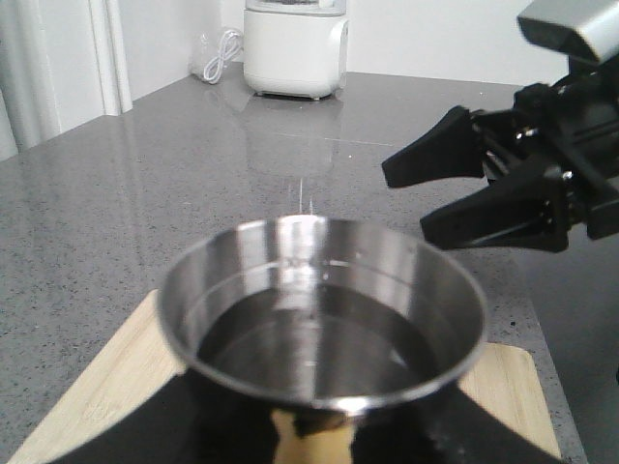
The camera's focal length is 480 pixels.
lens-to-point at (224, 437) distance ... 0.070 m
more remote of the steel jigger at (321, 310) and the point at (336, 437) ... the steel jigger at (321, 310)
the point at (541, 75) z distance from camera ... 1.218 m
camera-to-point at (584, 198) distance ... 0.243 m
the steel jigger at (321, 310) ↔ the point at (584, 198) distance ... 0.180 m
